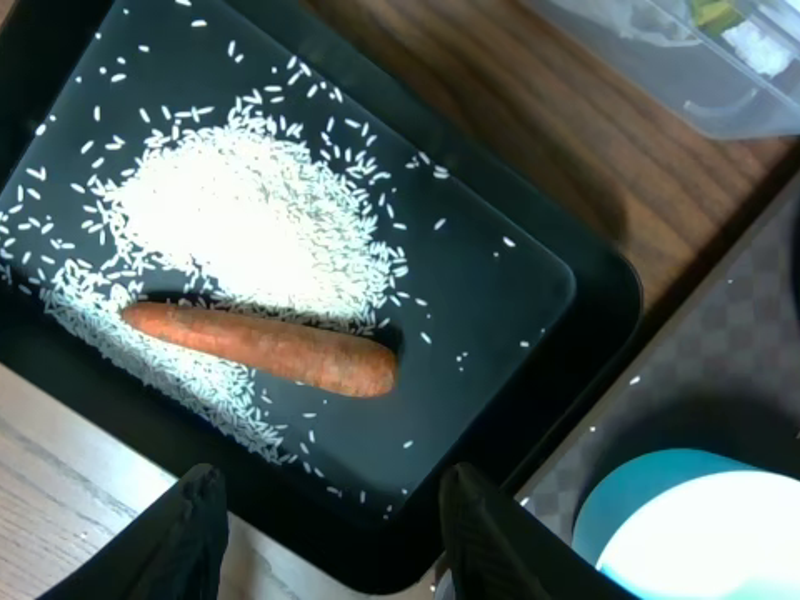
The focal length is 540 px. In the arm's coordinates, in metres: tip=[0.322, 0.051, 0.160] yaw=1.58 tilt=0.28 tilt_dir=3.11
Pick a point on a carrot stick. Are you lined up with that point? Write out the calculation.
Carrot stick: pixel (342, 364)
Spot straight below the gripper: (322, 312)
Gap right in the image ≈ 0.010 m
Gap up in the image ≈ -0.019 m
Image right, in the arm's axes = (cos(yaw), sin(yaw)) = (cos(1.58), sin(1.58)) = (-0.009, 1.000)
Image up, in the arm's axes = (-sin(yaw), cos(yaw)) = (-1.000, -0.009)
Move = gap right × image right + gap up × image up = 0.010 × (-0.009, 1.000) + (-0.019) × (-1.000, -0.009) = (0.019, 0.010) m
Goal = tip + move = (0.322, 0.051) + (0.019, 0.010) = (0.341, 0.061) m
Length of the move = √(0.019² + 0.010²) = 0.021 m
Lined up (within 0.02 m)? 0.021 ≥ 0.02, so no
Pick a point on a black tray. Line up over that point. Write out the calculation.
Black tray: pixel (375, 550)
Spot straight below the gripper: (322, 312)
Gap right in the image ≈ 0.028 m
Gap up in the image ≈ -0.119 m
Image right, in the arm's axes = (cos(yaw), sin(yaw)) = (cos(1.58), sin(1.58)) = (-0.009, 1.000)
Image up, in the arm's axes = (-sin(yaw), cos(yaw)) = (-1.000, -0.009)
Move = gap right × image right + gap up × image up = 0.028 × (-0.009, 1.000) + (-0.119) × (-1.000, -0.009) = (0.119, 0.029) m
Goal = tip + move = (0.322, 0.051) + (0.119, 0.029) = (0.441, 0.080) m
Length of the move = √(0.119² + 0.029²) = 0.122 m
Lined up already (within 0.02 m)? 0.122 ≥ 0.02, so no
